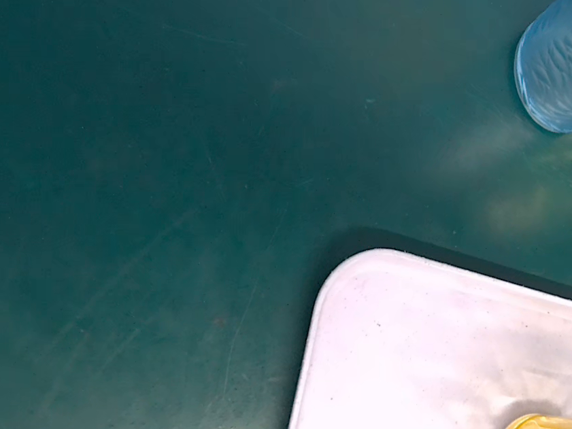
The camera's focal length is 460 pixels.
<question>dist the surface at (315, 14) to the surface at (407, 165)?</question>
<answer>8.1 centimetres</answer>
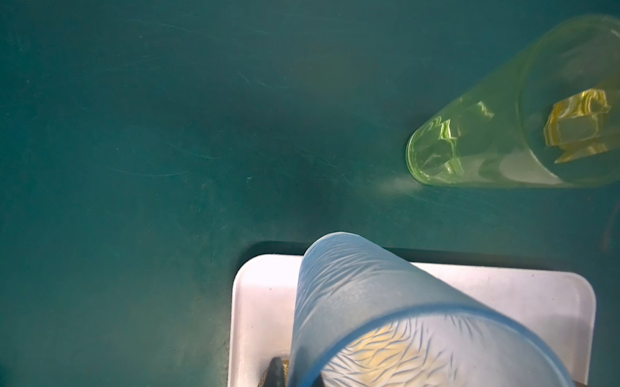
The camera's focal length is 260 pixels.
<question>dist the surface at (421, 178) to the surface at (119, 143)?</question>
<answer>30.2 centimetres</answer>
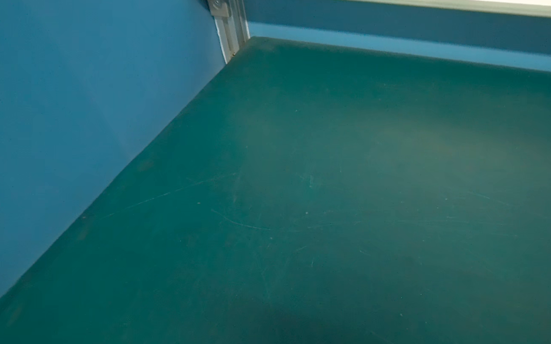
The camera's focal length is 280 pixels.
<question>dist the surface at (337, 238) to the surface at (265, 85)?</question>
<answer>21.6 centimetres</answer>
